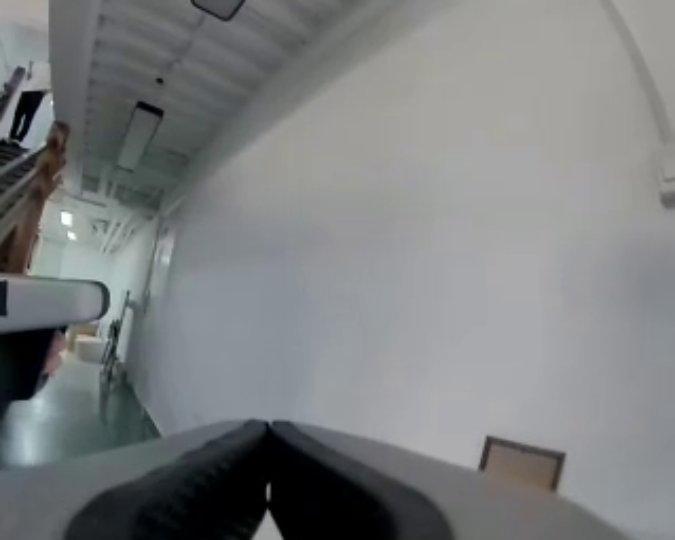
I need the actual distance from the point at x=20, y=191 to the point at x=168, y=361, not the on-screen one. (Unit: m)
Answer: 1.75
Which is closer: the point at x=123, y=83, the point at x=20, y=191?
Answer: point at x=20, y=191
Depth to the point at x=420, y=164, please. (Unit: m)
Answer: 0.93
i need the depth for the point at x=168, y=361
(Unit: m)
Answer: 2.28
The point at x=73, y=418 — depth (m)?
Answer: 1.95
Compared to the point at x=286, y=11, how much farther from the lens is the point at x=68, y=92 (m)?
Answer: 0.25
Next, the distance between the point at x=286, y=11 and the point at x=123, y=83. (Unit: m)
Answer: 1.55
